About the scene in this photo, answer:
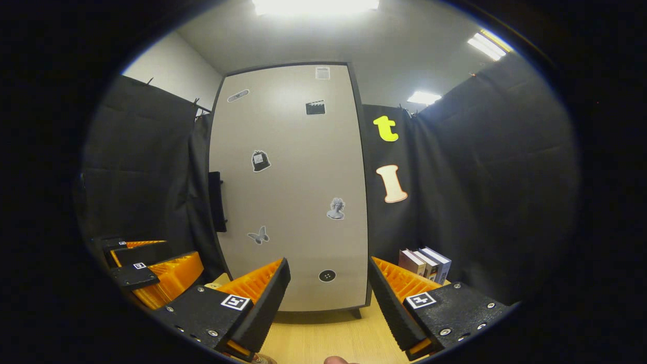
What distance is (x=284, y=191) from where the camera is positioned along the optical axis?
325 millimetres

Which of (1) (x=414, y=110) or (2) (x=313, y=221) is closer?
(2) (x=313, y=221)

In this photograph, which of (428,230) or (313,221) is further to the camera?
(428,230)

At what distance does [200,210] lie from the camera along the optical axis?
755mm

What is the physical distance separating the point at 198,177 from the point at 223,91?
2.324 ft

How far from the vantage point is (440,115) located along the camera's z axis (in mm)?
887

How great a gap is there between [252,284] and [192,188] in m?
1.00

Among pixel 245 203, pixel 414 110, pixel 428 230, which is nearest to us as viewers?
pixel 245 203

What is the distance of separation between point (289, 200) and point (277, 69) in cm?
37.8

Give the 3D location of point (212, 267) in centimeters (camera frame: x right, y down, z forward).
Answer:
(-67.1, 56.9, 70.1)

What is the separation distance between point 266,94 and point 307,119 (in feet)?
0.42

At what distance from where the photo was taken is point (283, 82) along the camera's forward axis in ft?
1.07

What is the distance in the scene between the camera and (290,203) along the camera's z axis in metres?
0.33

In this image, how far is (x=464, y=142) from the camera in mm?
716

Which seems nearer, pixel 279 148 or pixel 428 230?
pixel 279 148

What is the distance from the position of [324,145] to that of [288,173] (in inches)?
3.79

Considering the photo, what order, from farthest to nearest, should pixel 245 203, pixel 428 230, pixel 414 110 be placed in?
pixel 414 110 > pixel 428 230 > pixel 245 203

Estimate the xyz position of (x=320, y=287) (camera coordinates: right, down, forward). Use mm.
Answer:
(-8, 290, 326)

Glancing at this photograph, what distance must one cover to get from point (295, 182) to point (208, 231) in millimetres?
797

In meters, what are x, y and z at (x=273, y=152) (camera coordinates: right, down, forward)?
(-0.102, -0.069, 0.324)

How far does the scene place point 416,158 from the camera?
110.5 centimetres

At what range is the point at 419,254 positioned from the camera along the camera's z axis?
18.15 inches

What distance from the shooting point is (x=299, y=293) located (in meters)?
0.32
